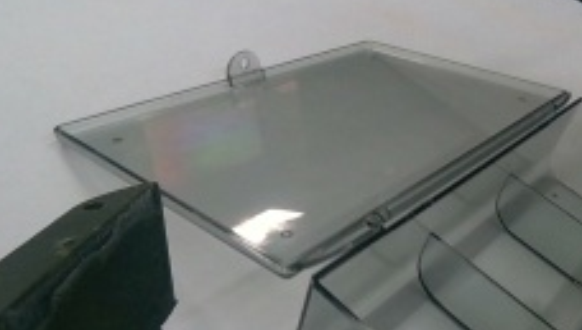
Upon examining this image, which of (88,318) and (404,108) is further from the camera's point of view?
(404,108)

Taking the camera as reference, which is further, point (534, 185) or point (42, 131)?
point (534, 185)

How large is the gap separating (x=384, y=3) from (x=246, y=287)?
26.9 centimetres

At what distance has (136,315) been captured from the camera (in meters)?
0.080

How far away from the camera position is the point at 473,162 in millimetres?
183

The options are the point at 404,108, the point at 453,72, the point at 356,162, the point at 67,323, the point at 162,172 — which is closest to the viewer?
the point at 67,323

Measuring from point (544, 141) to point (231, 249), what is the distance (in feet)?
0.483

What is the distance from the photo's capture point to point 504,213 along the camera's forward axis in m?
0.231

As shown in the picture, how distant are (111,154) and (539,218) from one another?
0.179 metres

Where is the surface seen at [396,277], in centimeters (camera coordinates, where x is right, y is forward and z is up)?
(3.8, 19.3, -4.0)

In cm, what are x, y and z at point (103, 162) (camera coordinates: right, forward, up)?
(-6.5, 20.9, 0.1)

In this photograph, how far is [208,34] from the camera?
0.993 ft

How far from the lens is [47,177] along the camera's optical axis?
20.2 cm

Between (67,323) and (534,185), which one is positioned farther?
(534,185)

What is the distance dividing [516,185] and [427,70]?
10.2 cm

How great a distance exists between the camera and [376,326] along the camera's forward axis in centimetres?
17.5

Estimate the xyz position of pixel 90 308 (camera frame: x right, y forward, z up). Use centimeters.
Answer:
(-2.4, 7.0, -1.7)

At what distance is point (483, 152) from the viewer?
0.619ft

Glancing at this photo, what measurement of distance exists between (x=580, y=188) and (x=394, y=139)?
3.79 inches

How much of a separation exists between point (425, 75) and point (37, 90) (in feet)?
0.640

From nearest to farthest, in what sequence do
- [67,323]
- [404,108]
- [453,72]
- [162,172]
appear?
[67,323], [162,172], [404,108], [453,72]

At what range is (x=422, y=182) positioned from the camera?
0.555 ft

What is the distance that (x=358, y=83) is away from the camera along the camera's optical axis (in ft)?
0.964
